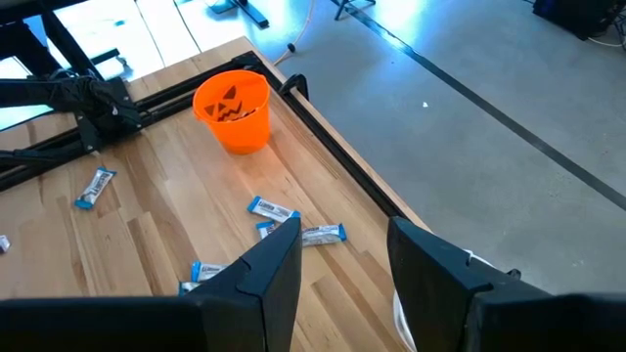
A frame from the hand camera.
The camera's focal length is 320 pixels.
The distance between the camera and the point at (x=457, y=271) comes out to 6.7 centimeters.
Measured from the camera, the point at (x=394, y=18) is 247.6 centimeters away.
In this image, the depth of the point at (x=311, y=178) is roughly 63.2 centimeters.
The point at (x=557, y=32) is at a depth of 228.7 centimeters.
